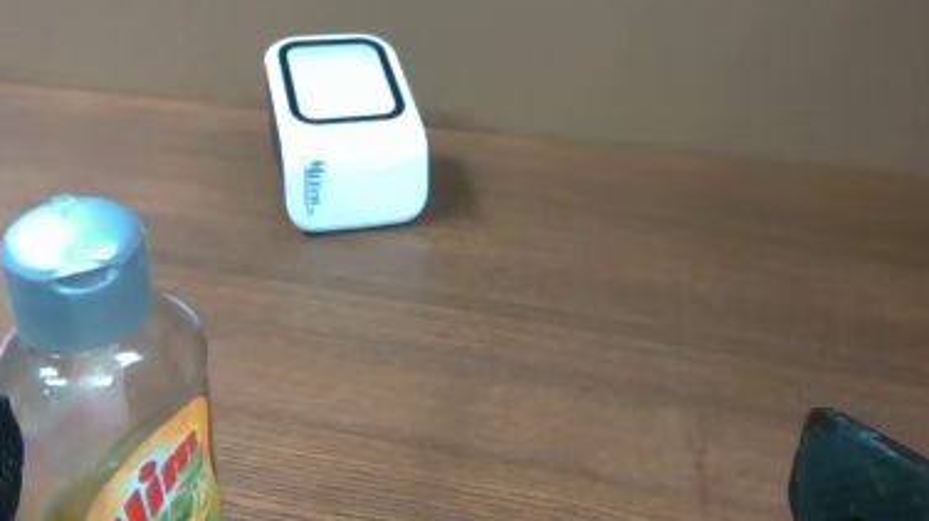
### Please check if the fingers are aligned to the bottle @ (100, 369) within 3.8cm. Return JSON.
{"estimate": false}

### how far ahead along the gripper direction is the bottle @ (100, 369)
Report lengths in cm. Roughly is fine. Return JSON.
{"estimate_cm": 8}

